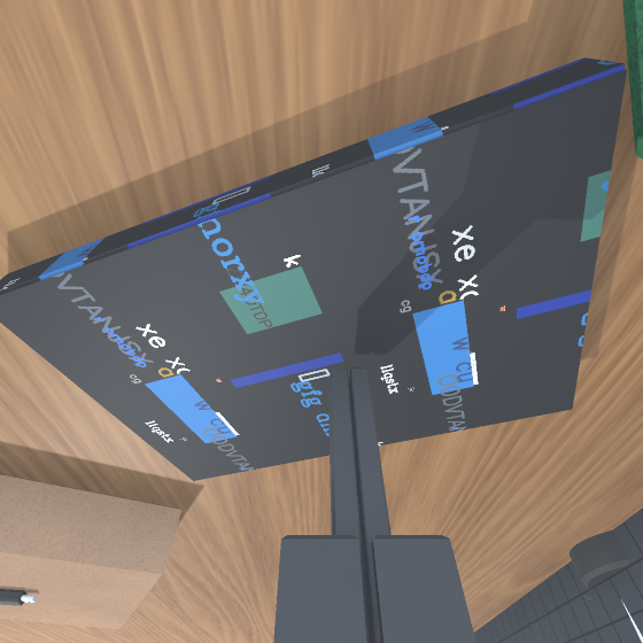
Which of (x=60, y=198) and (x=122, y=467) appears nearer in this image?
(x=60, y=198)

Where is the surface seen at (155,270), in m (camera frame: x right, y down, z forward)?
(-0.048, -0.015, 0.105)

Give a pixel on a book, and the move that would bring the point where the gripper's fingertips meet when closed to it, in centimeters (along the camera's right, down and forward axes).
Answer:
(349, 279), offset (0.0, -3.5, -1.3)

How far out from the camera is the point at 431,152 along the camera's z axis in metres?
0.085

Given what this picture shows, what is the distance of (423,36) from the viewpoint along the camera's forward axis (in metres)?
0.083

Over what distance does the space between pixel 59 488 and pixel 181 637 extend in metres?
0.472

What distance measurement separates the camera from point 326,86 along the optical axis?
8.9 cm

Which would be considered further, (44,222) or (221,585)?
(221,585)

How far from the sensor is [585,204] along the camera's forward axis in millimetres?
93

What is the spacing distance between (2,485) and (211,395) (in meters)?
0.170

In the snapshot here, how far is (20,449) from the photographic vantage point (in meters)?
0.196

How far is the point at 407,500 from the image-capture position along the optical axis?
0.782 ft

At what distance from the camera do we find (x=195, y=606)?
0.412 metres

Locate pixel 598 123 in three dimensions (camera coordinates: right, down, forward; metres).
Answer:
(0.062, -0.044, 0.081)

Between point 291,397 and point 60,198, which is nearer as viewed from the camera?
point 60,198

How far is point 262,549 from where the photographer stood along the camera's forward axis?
0.969ft

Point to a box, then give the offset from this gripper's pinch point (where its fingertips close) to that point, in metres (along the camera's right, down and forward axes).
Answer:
[79,552], offset (-0.145, 0.109, 0.085)

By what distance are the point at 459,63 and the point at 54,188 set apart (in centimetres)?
11.5

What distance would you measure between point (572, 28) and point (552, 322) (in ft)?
0.258
